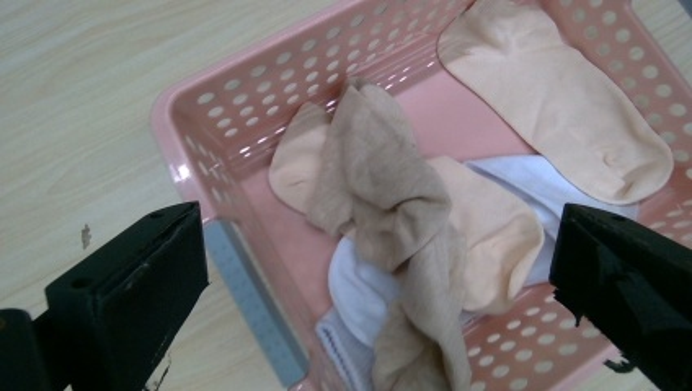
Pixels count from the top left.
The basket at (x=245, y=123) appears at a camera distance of 0.224 m.
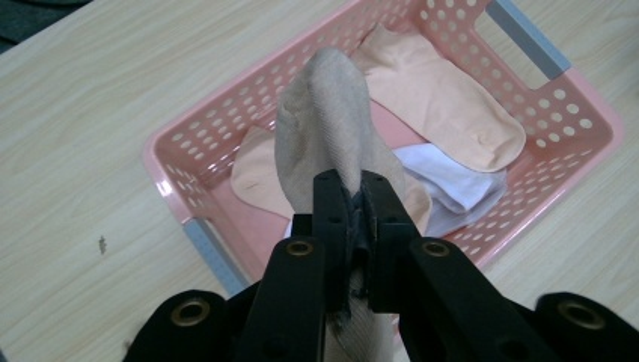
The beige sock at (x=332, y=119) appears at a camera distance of 0.115 m.
